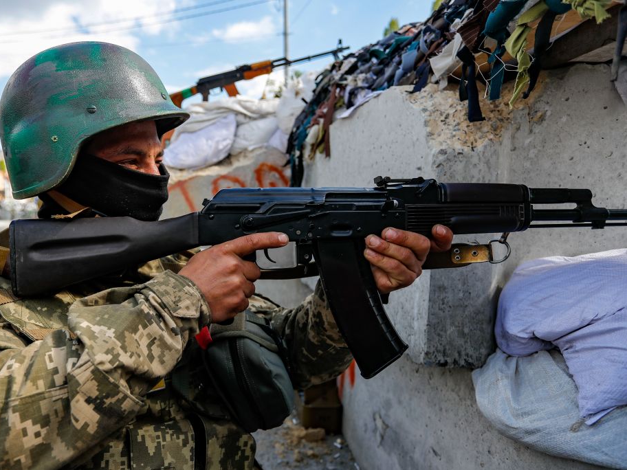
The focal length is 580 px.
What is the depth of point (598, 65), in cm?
82.9
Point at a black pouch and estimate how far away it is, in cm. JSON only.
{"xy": [251, 372], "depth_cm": 74.7}
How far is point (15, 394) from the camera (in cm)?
57.0
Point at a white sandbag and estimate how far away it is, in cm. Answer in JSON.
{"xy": [224, 110], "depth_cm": 238.9}
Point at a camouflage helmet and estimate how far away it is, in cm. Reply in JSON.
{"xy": [73, 109], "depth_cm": 76.8}
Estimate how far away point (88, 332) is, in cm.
59.1
